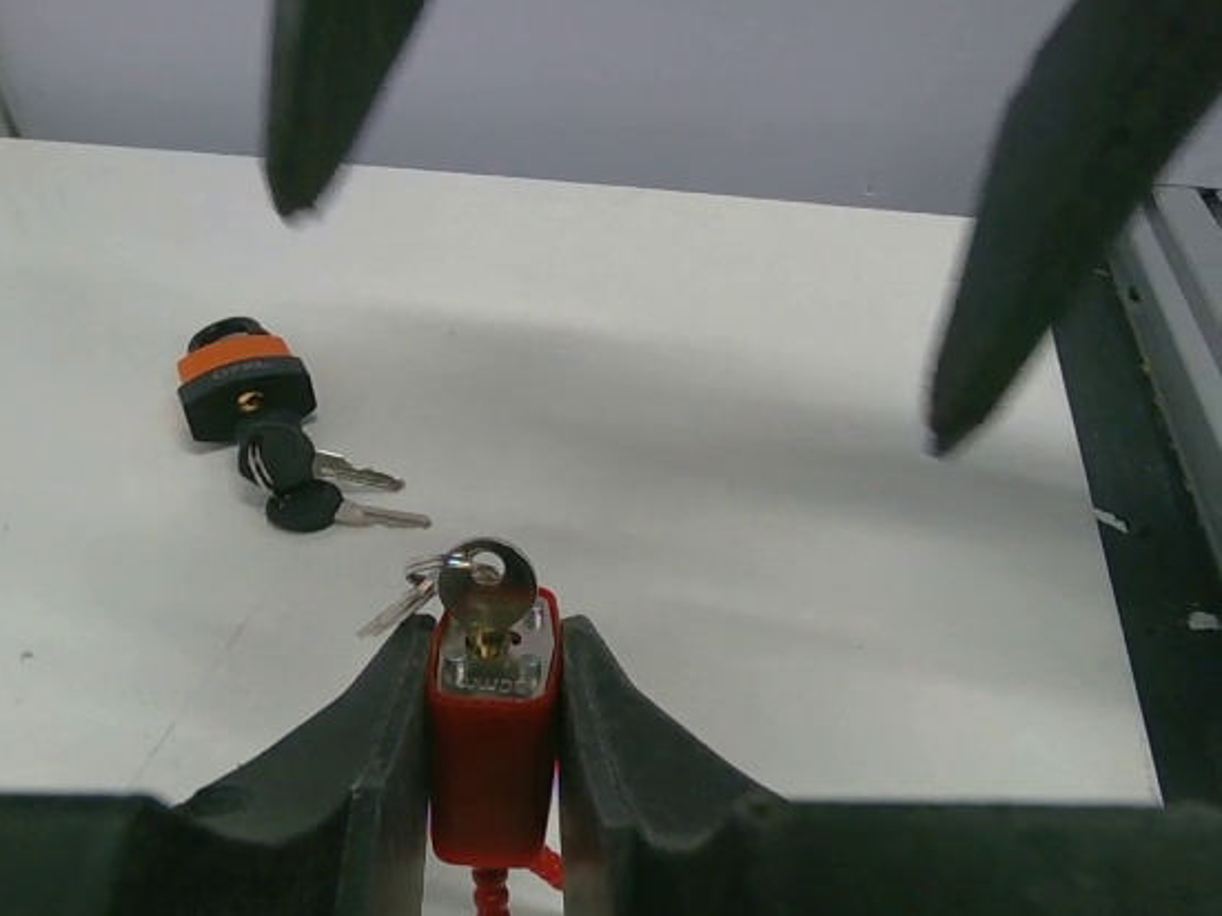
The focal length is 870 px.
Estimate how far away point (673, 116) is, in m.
0.494
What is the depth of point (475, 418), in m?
0.322
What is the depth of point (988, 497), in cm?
27.9
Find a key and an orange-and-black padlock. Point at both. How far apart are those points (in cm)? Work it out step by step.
Key: at (313, 506), depth ≈ 27.9 cm
Orange-and-black padlock: at (238, 369), depth ≈ 30.7 cm
Gap in the image plane ≈ 6.0 cm
Depth gap = 30.7 - 27.9 = 2.8 cm
Total distance = √(gap in the image plane² + depth gap²) = √(6.0² + 2.8²) = 6.6 cm
